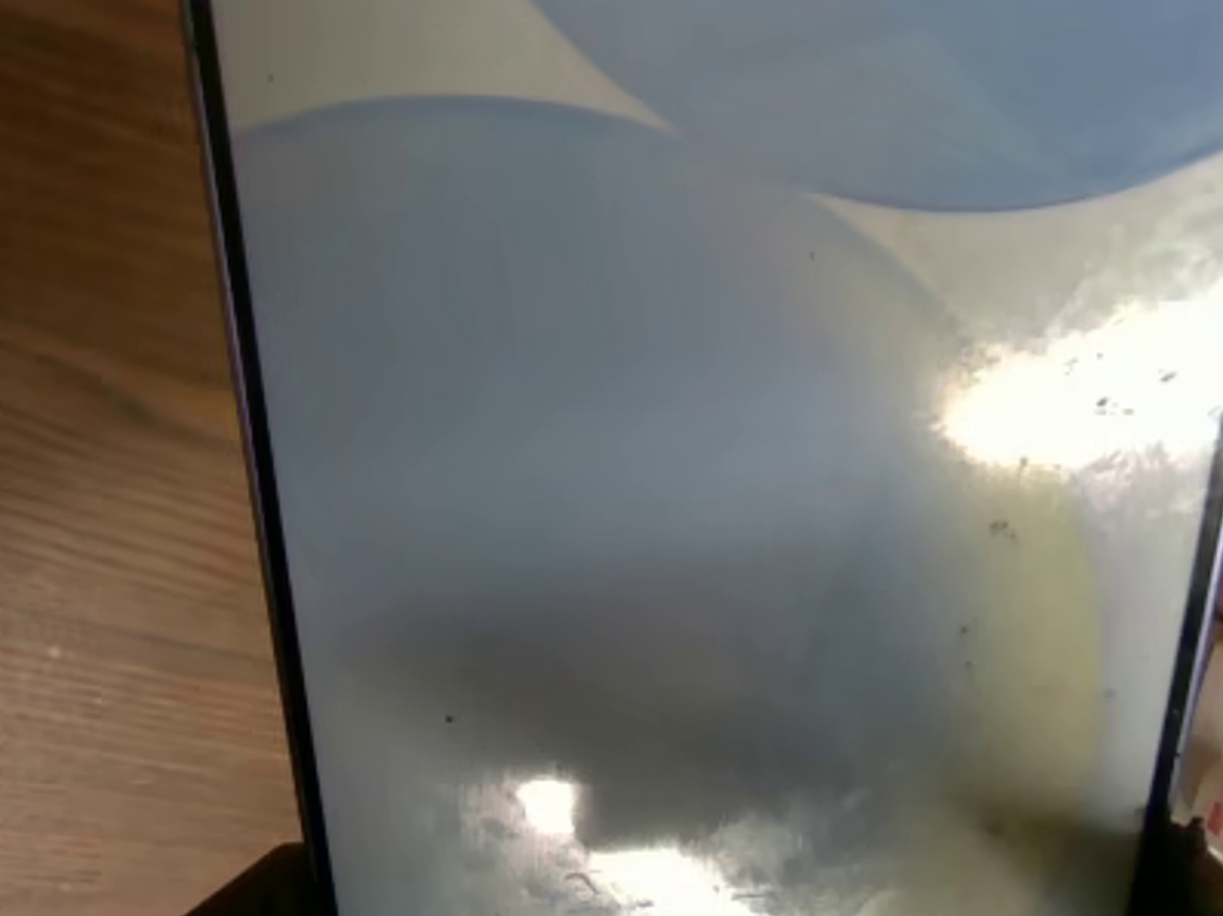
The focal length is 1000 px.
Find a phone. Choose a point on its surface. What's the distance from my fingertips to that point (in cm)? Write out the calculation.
Where the fingertips would meet: pixel (684, 906), depth ≈ 9.5 cm
Phone: pixel (748, 290), depth ≈ 7.0 cm
Forward = object depth - fingertip depth = 7.0 - 9.5 = -2.5 cm
Right of the fingertips ≈ 0.5 cm
Down from the fingertips ≈ -5.2 cm
Straight-line distance = √(forward² + right² + down²) = √((-2.5)² + 0.5² + (-5.2)²) = 5.8 cm
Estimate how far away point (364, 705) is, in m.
0.079
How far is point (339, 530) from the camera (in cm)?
7.5
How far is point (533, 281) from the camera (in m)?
0.070
